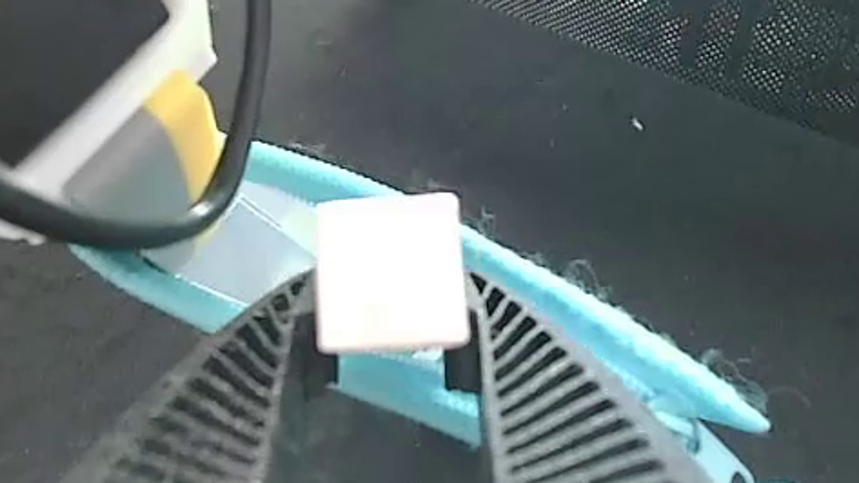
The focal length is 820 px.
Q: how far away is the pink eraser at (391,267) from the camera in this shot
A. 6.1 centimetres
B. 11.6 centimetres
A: B. 11.6 centimetres
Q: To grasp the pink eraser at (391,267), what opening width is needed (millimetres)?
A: 21 millimetres.
